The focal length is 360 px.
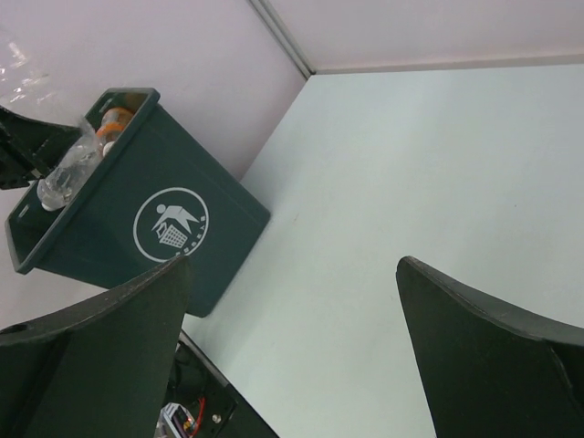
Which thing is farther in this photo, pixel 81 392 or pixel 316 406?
pixel 316 406

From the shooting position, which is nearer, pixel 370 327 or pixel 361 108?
pixel 370 327

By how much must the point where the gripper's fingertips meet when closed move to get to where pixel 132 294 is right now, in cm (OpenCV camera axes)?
(-4.5, 0.4, -5.0)

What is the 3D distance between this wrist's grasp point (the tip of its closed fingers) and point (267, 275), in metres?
0.544

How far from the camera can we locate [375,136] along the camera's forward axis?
0.704m

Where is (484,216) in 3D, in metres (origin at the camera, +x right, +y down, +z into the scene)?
(0.266, -0.006, 0.501)

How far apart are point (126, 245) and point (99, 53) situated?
39.9 cm

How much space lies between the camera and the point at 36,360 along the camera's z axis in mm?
63

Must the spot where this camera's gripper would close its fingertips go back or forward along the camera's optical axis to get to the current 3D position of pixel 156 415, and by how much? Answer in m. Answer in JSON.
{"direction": "back", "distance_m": 0.035}

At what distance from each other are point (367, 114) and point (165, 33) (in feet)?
1.504

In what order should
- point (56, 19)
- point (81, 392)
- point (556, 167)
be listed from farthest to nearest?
point (56, 19) > point (556, 167) > point (81, 392)

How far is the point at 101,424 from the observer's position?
84 millimetres

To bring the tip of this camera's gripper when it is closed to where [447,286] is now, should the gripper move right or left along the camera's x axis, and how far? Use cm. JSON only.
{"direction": "right", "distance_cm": 4.6}

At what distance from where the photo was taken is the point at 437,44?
0.684 m

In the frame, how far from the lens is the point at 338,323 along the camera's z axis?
54.8cm

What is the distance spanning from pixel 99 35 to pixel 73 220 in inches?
15.89

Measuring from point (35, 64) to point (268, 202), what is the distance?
49.2 centimetres

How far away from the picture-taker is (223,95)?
2.837 feet

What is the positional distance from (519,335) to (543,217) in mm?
477

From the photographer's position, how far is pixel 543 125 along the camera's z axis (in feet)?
1.693

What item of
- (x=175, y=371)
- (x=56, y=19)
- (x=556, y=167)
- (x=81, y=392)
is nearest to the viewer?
(x=81, y=392)

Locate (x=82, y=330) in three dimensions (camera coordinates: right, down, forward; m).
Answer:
(-0.046, 0.023, 0.076)

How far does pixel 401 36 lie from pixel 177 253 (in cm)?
60.9

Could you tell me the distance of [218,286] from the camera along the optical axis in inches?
27.70

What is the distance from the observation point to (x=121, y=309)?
0.092 m

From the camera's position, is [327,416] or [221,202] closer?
[327,416]

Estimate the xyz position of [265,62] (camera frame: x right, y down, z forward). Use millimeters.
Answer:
(-80, -409, 915)
